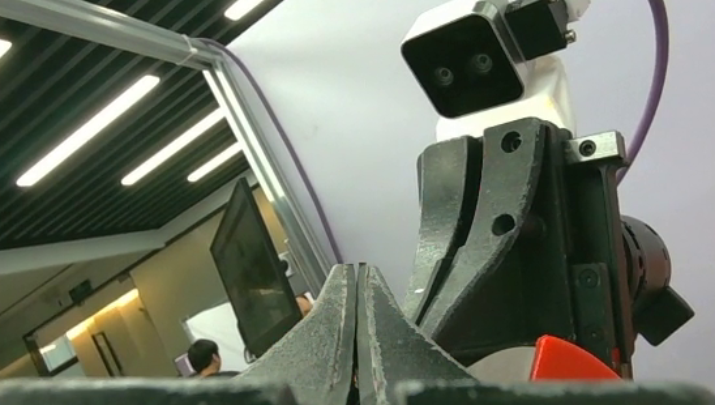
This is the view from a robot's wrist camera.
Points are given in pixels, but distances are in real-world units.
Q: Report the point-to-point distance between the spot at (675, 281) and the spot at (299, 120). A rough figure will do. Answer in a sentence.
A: The straight-line distance between the spot at (675, 281) and the spot at (299, 120) is 55 cm.
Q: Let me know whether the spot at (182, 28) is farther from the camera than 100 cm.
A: yep
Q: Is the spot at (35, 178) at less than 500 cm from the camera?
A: yep
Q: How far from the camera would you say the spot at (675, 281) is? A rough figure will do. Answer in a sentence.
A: From the lens, the spot at (675, 281) is about 68 cm away.
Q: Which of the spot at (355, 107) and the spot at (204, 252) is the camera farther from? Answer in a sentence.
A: Of the spot at (355, 107) and the spot at (204, 252), the one with the larger depth is the spot at (204, 252).
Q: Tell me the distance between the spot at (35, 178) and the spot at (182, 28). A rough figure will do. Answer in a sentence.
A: The distance separating the spot at (35, 178) and the spot at (182, 28) is roughly 150 cm.
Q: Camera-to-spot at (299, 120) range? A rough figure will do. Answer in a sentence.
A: The camera's distance to the spot at (299, 120) comes out to 85 cm.
